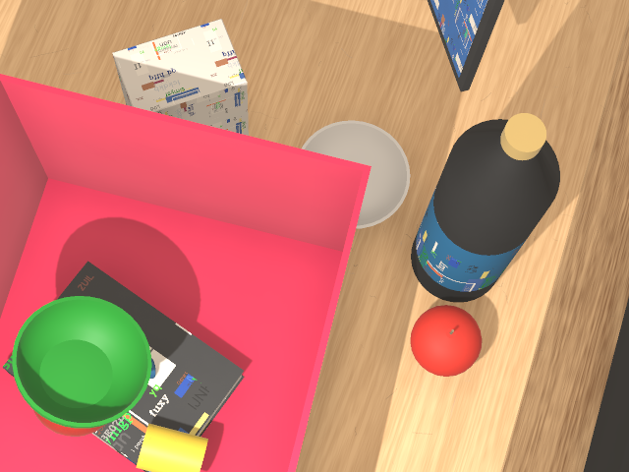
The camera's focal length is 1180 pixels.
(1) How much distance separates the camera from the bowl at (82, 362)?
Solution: about 939 millimeters
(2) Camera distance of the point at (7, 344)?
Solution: about 1080 millimeters
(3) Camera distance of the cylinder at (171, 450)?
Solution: about 993 millimeters
